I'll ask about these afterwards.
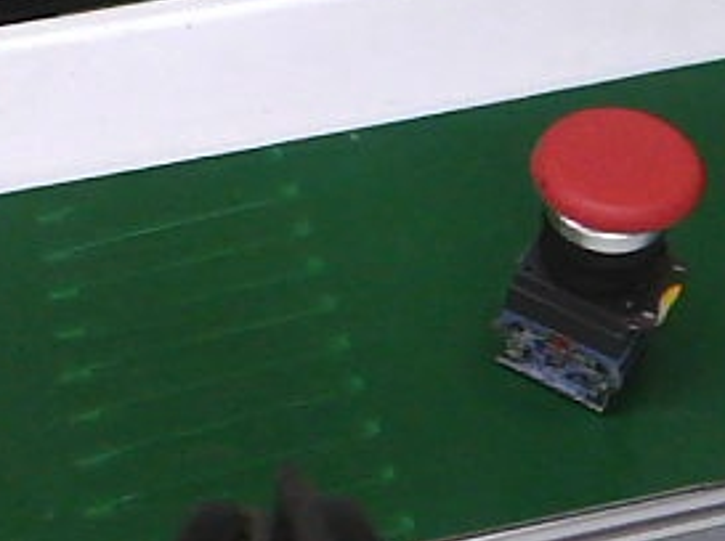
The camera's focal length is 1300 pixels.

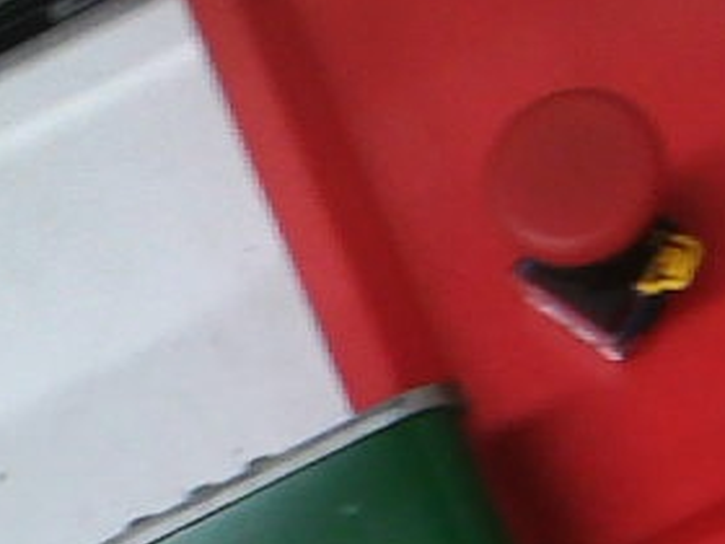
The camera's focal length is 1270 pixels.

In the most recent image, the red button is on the right.
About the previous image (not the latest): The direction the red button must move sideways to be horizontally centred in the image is left.
